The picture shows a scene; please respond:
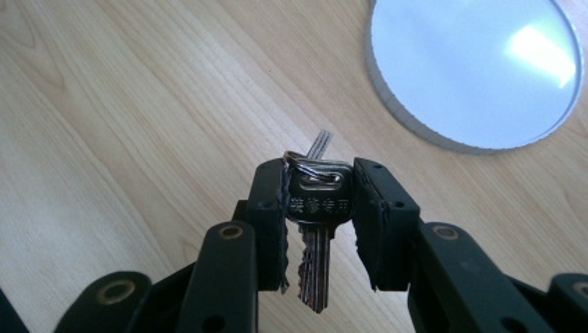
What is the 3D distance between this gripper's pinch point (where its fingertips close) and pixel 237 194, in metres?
0.10

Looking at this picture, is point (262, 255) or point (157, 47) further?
point (157, 47)

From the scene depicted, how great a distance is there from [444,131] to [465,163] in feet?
0.11

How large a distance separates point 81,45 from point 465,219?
1.010 ft

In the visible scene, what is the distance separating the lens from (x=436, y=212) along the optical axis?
21.3 cm

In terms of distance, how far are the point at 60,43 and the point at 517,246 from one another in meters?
0.36

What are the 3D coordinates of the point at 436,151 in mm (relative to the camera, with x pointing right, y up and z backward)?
(107, 11, -223)

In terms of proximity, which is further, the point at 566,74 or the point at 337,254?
the point at 566,74

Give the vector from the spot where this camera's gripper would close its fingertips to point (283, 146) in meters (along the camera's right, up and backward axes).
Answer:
(-0.016, 0.023, -0.103)

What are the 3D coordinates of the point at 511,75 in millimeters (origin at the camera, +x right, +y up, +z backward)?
(168, 70, -229)

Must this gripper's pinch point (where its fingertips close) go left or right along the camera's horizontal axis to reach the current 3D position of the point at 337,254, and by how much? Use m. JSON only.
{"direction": "right", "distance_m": 0.021}

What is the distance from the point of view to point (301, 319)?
19.2cm

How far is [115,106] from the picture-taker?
21.3cm

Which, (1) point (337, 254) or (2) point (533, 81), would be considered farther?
(2) point (533, 81)

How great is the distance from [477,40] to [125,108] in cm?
27.1

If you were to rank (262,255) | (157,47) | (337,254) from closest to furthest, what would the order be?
1. (262,255)
2. (337,254)
3. (157,47)

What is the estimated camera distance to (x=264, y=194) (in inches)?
3.24

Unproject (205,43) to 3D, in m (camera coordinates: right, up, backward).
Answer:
(-0.066, 0.094, -0.228)

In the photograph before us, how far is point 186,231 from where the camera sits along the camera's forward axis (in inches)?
7.81

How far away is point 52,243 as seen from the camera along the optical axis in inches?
7.52

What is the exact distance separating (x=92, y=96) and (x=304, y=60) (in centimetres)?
15.6

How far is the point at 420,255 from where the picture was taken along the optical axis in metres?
0.07

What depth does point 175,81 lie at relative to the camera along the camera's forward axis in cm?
22.0

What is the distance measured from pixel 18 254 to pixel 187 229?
0.343 feet

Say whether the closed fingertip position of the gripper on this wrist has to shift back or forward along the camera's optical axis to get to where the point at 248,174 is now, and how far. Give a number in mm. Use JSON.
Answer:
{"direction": "forward", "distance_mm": 97}

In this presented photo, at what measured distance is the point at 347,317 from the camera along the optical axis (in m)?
0.19

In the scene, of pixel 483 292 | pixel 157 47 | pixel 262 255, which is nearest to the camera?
pixel 483 292
